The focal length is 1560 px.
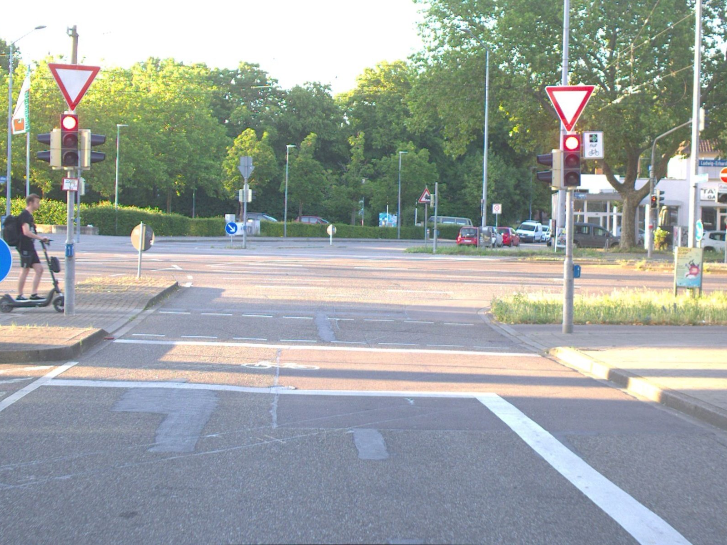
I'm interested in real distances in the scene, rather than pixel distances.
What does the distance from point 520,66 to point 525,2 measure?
4.28m

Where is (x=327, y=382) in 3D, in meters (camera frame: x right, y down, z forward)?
(-0.38, 1.14, 16.20)

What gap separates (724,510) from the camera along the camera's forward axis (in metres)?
8.86

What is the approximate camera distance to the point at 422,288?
3673 cm

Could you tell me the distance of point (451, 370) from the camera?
17961 mm

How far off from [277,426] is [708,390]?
4.87m

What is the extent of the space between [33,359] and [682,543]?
10.4m

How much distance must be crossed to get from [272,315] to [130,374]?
10.3 metres

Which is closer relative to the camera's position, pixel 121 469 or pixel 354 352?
pixel 121 469

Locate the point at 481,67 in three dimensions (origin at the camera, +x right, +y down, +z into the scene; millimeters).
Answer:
(5771, -9967, 76134)

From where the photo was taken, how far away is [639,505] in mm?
9038

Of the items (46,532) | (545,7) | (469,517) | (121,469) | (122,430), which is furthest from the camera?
(545,7)

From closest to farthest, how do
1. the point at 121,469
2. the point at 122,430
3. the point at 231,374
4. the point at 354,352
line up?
the point at 121,469, the point at 122,430, the point at 231,374, the point at 354,352

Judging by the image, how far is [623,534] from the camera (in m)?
8.10

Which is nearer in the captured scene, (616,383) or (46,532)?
(46,532)

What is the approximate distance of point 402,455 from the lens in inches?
434

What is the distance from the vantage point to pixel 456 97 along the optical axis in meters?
79.2

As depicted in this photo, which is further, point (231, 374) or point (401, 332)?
point (401, 332)

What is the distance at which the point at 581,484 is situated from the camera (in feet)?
32.3

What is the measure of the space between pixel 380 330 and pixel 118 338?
5.15 meters

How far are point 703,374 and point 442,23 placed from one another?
209 ft

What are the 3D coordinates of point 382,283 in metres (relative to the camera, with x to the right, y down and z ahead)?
(0.47, 0.27, 38.00)

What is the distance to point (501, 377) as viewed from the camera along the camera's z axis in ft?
56.7
